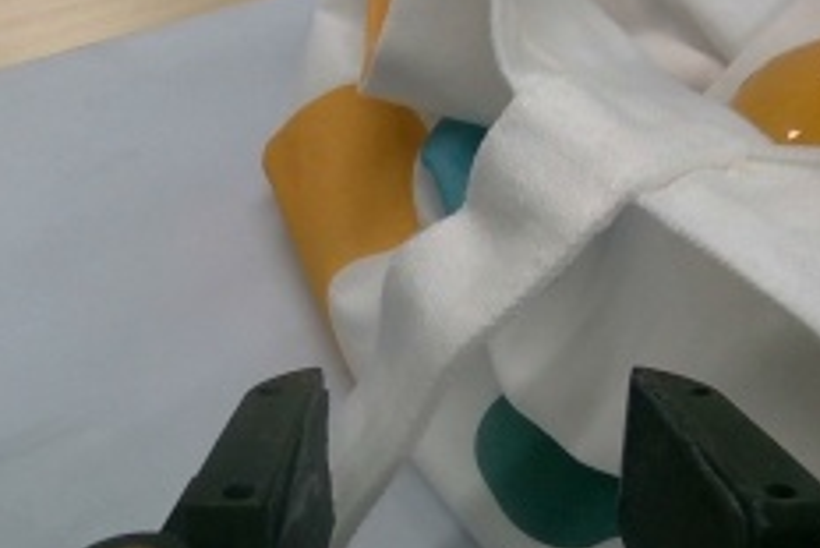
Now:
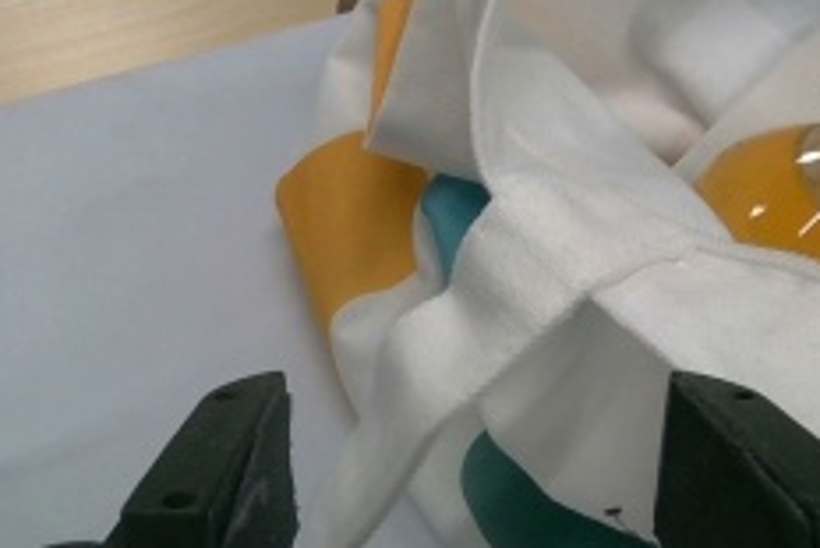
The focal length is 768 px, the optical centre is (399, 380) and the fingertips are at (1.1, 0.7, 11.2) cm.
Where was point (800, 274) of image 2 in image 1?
out of view
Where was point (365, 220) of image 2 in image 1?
[362, 177]
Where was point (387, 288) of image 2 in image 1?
[387, 249]
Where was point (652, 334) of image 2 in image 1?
[710, 236]
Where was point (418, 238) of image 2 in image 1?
[420, 194]
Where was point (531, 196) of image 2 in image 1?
[560, 92]
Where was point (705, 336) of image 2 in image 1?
[774, 237]
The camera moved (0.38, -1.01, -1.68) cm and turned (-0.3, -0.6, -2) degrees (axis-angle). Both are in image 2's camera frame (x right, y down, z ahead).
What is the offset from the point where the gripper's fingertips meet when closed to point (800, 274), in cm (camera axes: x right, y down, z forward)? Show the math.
In image 1: out of view, so can't triangulate
Depth by eye ≈ 10.6 cm
Right of the camera = (x - centre x) * depth / focal length = (800 - 399) * 10.6 / 768 = 5.5 cm
Down from the camera = (y - centre y) * depth / focal length = (274 - 380) * 10.6 / 768 = -1.5 cm
From the fingertips = (right, down, depth) - fingertips = (5.5, -1.5, 10.6) - (1.1, 0.7, 11.2) = (4.4, -2.2, -0.6) cm
If I closed now, would that point be between the fingertips? no
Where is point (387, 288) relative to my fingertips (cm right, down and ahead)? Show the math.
In image 1: (387, 249)
Lens distortion: small
With the camera's turn undone = (387, 249) rotated by (0.3, 0.6, 2) degrees = (400, 245)
Shift in y = 245 - 288 = -43 px
Pixels from centre = 245 - 380 = -135 px
Depth = (focal length * move down - pixels from centre * move ahead) / shift = (768 * (-1.01) - (-135) * (-1.68)) / (-43) = (-775.68 - 226.8) / (-43) = -1002.48 / (-43) = 23.3 cm
Right of the camera = (x - centre x) * depth / focal length = (387 - 399) * 23.3 / 768 = -0.4 cm
Down from the camera = (y - centre y) * depth / focal length = (288 - 380) * 23.3 / 768 = -2.8 cm
From the fingertips = (right, down, depth) - fingertips = (-0.4, -2.8, 23.3) - (1.1, 0.7, 11.2) = (-1.5, -3.5, 12.1) cm
If I closed now, would that point be between the fingertips? no
